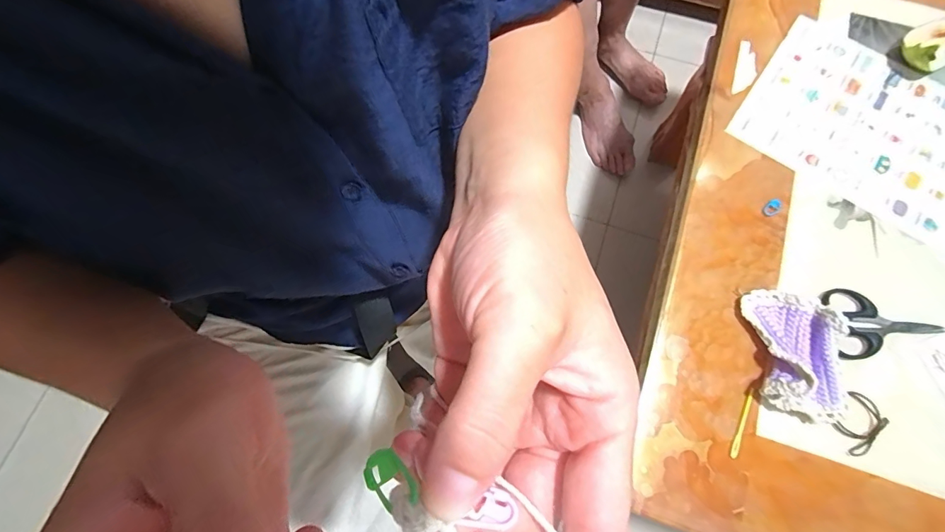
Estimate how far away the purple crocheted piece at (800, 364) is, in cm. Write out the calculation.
Edges: (794, 293), (794, 413)
Actual size parallel to the image plane ~ 11.4 cm
Size in the image = 413 - 293 = 120 px
Focal length ~ 430 px
Depth = focal length * actual size / size in the image = 430 * 11.4 / 120 = 40.9 cm
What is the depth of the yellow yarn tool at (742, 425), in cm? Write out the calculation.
Edges: (750, 391), (732, 459)
Actual size parallel to the image plane ~ 6.8 cm
Size in the image = sqrt((750 - 732)**2 + (459 - 391)**2) = 70 px
Depth = focal length * actual size / size in the image = 430 * 6.8 / 70 = 41.8 cm
